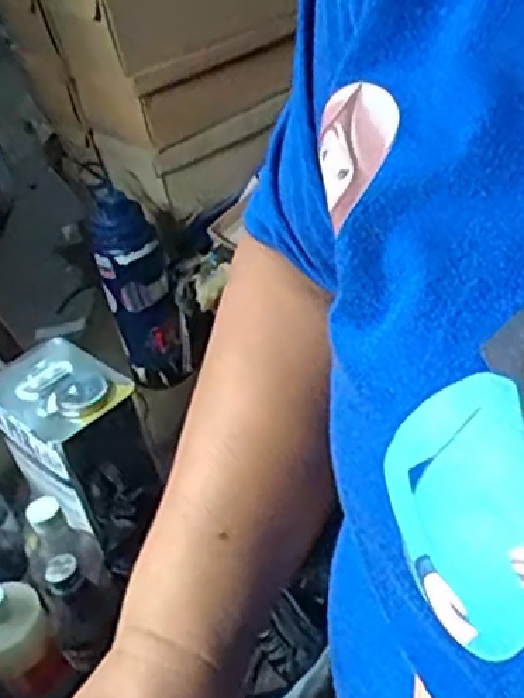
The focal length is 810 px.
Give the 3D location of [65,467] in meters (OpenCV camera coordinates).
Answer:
(-0.196, 0.118, 0.838)

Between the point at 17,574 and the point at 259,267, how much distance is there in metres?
0.607

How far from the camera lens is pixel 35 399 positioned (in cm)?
89.3

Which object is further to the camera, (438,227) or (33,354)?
(33,354)

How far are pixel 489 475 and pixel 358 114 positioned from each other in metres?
0.103

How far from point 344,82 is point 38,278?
55.64 inches

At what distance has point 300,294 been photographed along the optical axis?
14.01 inches

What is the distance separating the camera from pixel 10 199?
5.565ft

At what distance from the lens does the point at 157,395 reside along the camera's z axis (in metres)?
1.208

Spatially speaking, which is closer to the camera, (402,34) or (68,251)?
(402,34)

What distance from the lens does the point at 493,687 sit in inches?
6.66

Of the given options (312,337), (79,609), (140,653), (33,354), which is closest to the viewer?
(140,653)

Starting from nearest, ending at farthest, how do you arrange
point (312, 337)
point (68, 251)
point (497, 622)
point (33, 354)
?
point (497, 622) < point (312, 337) < point (33, 354) < point (68, 251)

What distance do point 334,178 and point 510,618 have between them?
0.383ft

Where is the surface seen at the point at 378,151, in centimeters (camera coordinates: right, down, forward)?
(3.0, -5.1, 20.7)

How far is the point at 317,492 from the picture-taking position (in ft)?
1.074

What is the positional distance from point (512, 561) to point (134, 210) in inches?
36.94

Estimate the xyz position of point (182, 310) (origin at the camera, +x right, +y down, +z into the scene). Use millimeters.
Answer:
(-109, -53, 1135)

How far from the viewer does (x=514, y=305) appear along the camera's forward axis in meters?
0.177

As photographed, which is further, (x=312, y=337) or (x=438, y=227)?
(x=312, y=337)

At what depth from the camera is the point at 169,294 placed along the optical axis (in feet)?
3.693

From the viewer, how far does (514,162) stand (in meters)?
0.183

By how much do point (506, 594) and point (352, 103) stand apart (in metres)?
0.131
